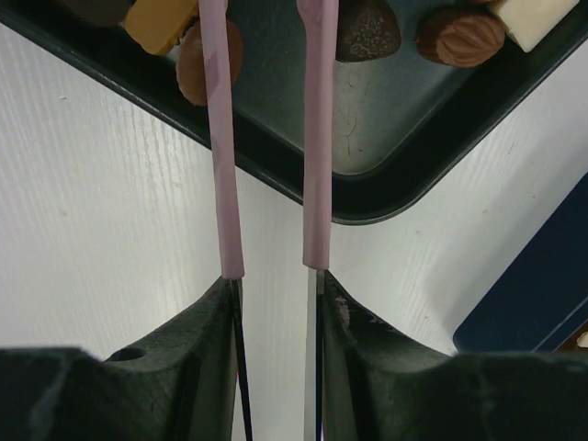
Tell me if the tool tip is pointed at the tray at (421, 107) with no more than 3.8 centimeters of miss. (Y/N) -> N
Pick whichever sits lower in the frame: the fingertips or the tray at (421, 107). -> the fingertips
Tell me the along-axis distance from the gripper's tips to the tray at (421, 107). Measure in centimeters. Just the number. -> 9.2
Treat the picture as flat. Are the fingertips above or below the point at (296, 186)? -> below
